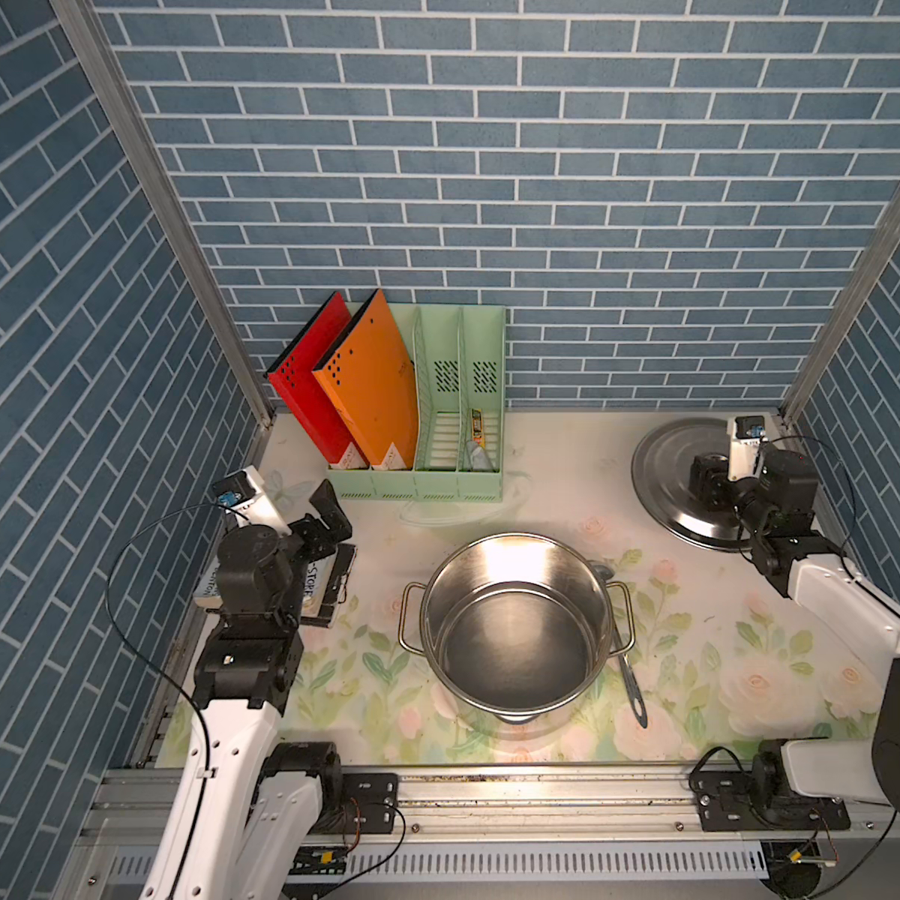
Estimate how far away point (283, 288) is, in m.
1.030
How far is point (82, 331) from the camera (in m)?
0.734
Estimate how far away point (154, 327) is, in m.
0.886
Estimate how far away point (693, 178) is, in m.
0.878
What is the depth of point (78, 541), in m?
0.722
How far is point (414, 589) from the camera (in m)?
0.779
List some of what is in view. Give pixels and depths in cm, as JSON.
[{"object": "steel ladle spoon", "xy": [636, 699], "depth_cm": 84.0}, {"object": "stainless steel pot", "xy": [516, 628], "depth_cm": 92.6}, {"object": "green file organizer rack", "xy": [449, 349], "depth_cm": 106.6}, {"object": "red folder", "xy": [293, 377], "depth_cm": 88.7}, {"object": "orange folder", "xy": [365, 378], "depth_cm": 91.7}, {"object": "small booklet in rack", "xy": [480, 460], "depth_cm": 111.9}]
